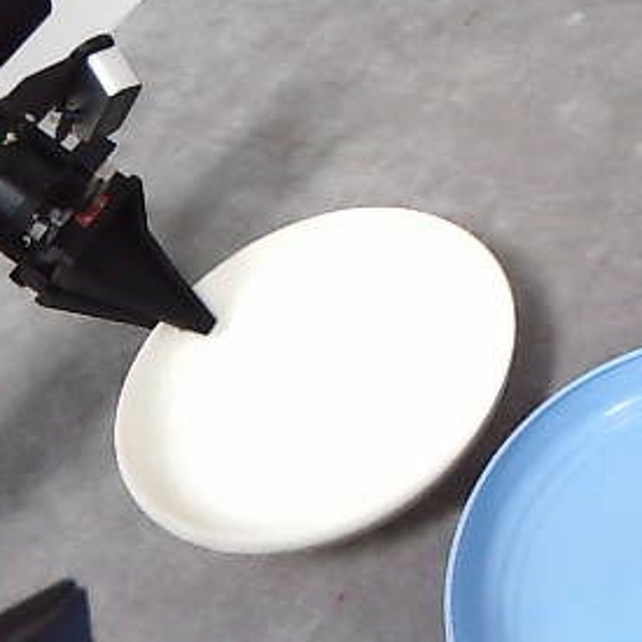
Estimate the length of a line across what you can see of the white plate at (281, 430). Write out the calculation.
Real size ≈ 19.1 cm
Edge pixels: (169, 529), (466, 232)
Size in pixels = sqrt((466 - 169)^2 + (529 - 232)^2) = 420 px
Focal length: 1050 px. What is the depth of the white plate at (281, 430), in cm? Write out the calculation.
Depth = focal length * real size / size in pixels = 1050 * 19.1 / 420 = 47.8 cm
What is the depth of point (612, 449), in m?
0.42
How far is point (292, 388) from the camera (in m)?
0.51
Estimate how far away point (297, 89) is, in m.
0.69
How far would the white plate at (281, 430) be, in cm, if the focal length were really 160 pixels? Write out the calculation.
Depth = focal length * real size / size in pixels = 160 * 19.1 / 420 = 7.3 cm
